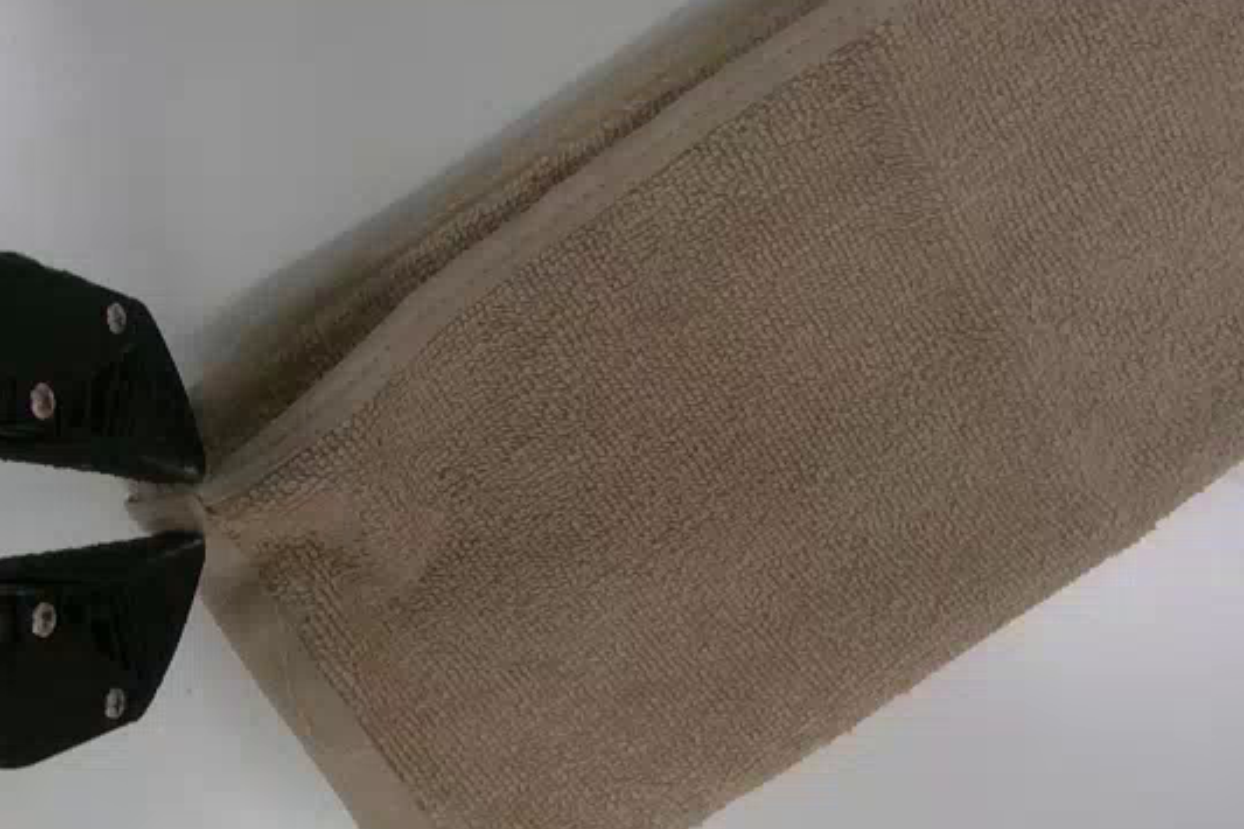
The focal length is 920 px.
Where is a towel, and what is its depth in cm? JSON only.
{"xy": [689, 465], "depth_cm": 22.1}
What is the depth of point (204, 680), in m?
0.227
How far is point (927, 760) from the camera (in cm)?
26.7
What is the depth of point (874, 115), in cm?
20.9
